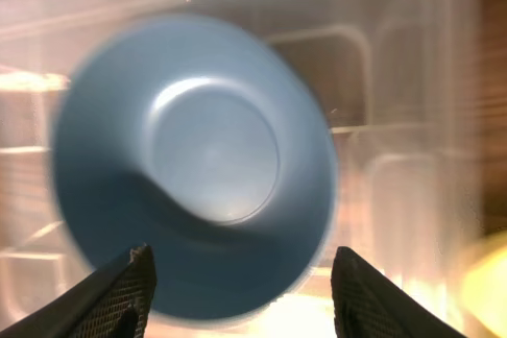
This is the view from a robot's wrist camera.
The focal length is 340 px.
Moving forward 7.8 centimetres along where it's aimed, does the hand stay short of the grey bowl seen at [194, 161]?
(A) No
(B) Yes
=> B
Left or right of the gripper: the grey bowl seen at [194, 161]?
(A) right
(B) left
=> B
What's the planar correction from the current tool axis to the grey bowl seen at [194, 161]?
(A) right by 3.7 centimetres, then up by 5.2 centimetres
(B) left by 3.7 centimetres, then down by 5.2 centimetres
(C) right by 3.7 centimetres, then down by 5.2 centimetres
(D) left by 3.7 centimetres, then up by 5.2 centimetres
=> B
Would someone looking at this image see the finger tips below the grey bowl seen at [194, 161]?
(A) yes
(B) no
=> A
